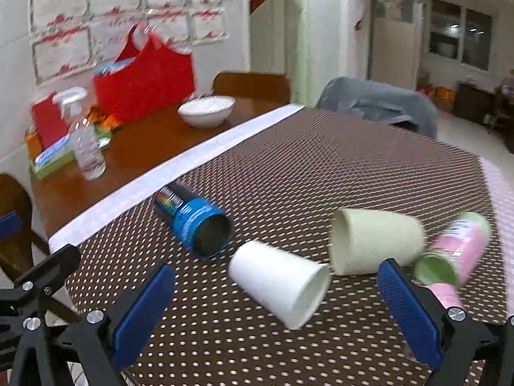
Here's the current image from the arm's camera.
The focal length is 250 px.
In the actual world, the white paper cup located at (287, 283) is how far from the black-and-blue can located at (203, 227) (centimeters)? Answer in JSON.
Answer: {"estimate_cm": 12.9}
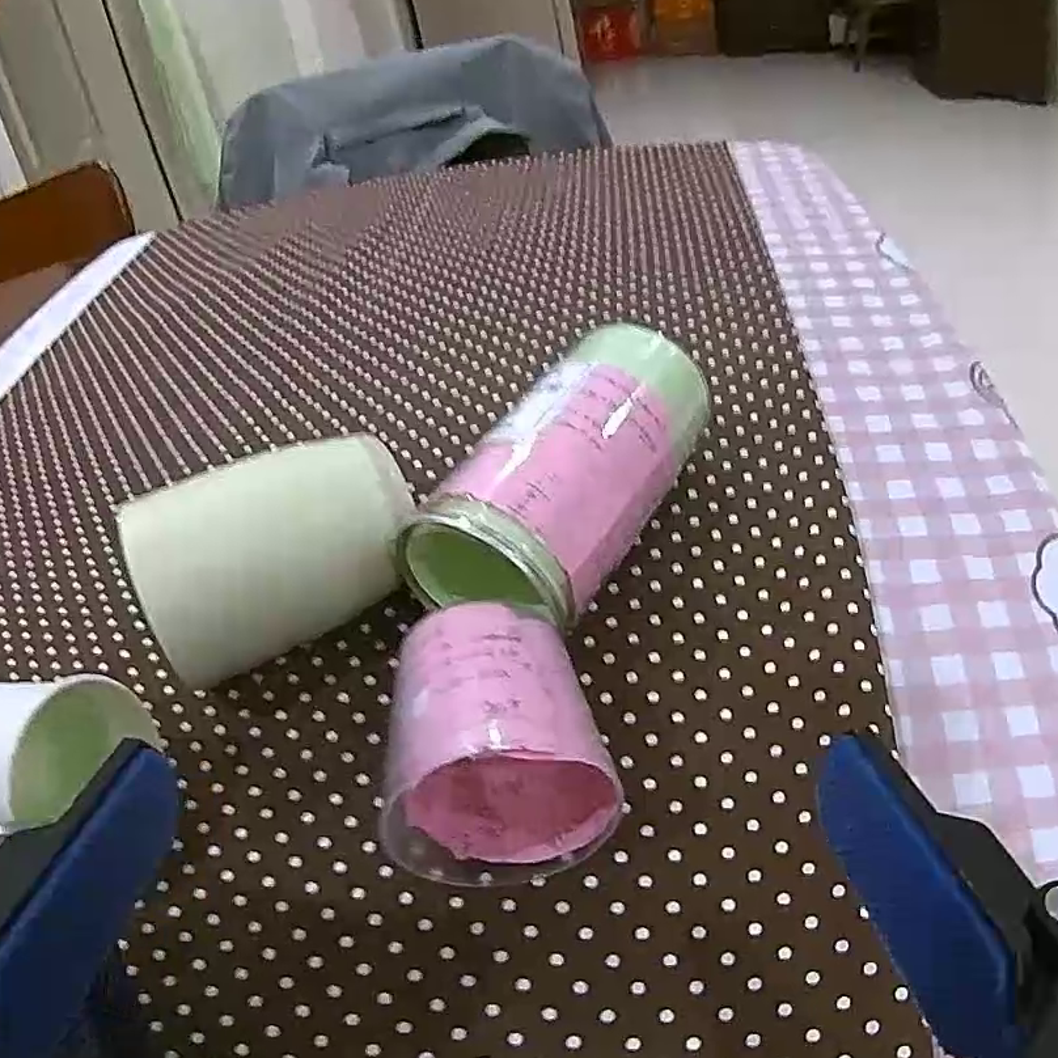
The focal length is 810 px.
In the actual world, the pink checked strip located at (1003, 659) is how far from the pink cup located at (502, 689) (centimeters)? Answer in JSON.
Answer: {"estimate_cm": 18.5}
